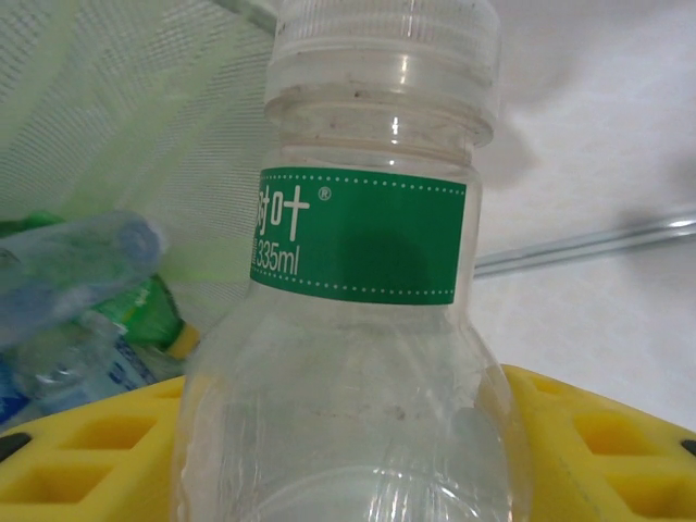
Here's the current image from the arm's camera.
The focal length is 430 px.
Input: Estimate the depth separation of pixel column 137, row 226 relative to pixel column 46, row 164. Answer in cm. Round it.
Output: 9 centimeters.
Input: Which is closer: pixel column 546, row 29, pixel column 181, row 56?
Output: Pixel column 181, row 56.
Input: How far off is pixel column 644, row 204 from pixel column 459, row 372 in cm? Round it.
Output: 69 centimeters.
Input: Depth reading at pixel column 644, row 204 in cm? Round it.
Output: 62 centimeters.
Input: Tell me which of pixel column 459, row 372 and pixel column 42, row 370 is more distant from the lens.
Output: Pixel column 42, row 370.
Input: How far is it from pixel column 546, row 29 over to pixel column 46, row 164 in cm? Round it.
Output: 41 centimeters.
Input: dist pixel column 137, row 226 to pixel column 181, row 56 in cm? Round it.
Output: 17 centimeters.
